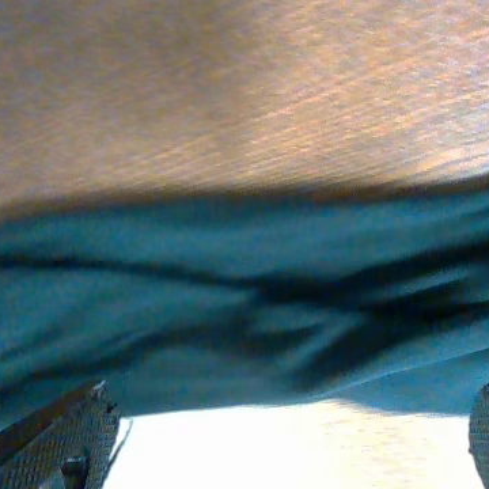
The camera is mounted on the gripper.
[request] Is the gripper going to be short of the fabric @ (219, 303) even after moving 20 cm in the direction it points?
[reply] no
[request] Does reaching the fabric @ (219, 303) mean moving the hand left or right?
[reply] left
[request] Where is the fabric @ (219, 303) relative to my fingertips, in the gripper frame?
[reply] left: 4.0 cm, down: 5.7 cm and forward: 13.0 cm
